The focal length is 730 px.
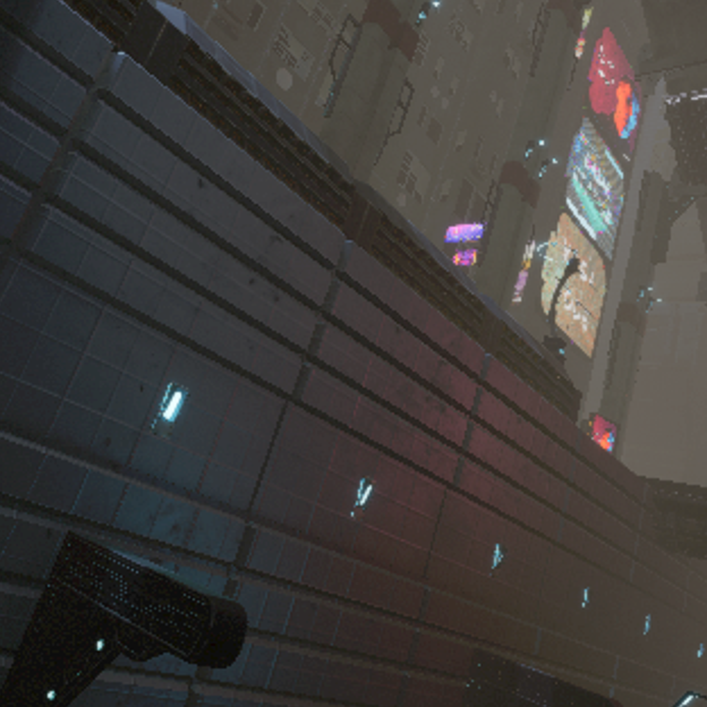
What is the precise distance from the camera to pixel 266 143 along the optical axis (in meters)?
13.9

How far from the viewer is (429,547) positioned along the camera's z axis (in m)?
18.0

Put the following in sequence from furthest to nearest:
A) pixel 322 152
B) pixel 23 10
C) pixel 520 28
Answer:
pixel 520 28, pixel 322 152, pixel 23 10

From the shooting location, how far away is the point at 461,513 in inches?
746

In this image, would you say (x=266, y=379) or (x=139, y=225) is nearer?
(x=139, y=225)

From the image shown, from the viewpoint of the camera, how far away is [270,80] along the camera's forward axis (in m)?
27.7

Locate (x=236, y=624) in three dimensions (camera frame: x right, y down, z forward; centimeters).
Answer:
(-137, 307, 860)

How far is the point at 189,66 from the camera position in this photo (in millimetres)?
12544

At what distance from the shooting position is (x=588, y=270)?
46646 mm

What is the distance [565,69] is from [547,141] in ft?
12.5

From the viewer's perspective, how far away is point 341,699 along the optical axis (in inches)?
612

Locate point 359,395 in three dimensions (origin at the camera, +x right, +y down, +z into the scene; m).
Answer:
(0.08, 0.81, 15.51)

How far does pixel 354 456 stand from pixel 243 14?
18966mm

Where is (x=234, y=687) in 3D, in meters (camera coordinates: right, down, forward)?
(-2.20, 5.99, 13.65)

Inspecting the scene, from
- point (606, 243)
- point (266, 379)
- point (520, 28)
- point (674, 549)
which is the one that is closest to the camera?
point (266, 379)

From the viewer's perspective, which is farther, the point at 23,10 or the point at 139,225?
the point at 139,225

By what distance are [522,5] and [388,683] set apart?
35.6m

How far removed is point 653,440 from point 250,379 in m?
60.7

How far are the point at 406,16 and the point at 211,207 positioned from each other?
14.3m

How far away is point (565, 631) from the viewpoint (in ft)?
78.8

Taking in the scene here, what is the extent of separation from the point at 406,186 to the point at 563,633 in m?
20.3

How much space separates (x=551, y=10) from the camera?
1211 inches
